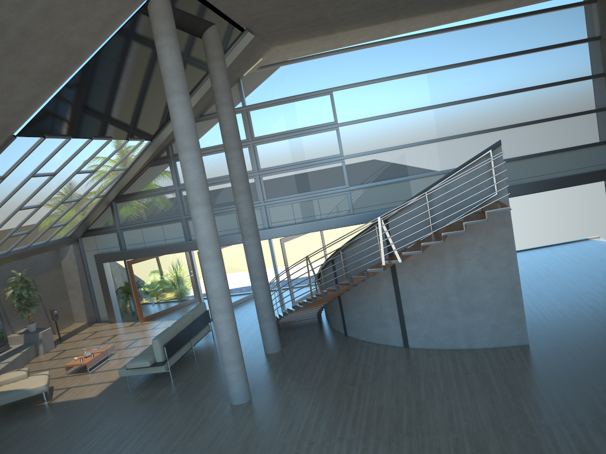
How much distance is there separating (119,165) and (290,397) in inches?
323

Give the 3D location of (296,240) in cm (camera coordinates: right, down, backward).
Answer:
(-18, 39, -1518)

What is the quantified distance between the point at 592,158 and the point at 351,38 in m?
7.36

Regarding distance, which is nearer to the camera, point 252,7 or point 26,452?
point 26,452

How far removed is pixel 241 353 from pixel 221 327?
0.63m

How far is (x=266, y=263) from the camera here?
74.7 ft

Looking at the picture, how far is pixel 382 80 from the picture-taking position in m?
14.1

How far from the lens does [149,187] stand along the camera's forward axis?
15.9m

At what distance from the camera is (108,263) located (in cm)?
1684

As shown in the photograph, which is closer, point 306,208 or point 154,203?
point 306,208

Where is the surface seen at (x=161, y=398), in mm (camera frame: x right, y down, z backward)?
(-2676, 3249, -9951)

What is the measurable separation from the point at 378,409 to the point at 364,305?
3.06 metres

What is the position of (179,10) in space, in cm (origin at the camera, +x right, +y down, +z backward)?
(-216, -378, -918)

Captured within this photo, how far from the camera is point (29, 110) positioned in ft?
28.8

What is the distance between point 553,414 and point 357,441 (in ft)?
8.59

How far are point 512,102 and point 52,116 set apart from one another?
11.3m

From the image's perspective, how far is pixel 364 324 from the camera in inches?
429

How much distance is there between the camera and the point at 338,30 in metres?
13.7

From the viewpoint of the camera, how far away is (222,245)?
15.2 metres

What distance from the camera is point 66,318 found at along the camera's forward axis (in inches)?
690

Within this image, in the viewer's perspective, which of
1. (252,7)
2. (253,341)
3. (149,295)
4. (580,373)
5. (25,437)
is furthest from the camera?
(149,295)

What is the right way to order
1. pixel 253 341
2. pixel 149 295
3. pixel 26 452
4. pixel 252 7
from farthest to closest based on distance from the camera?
pixel 149 295
pixel 253 341
pixel 252 7
pixel 26 452
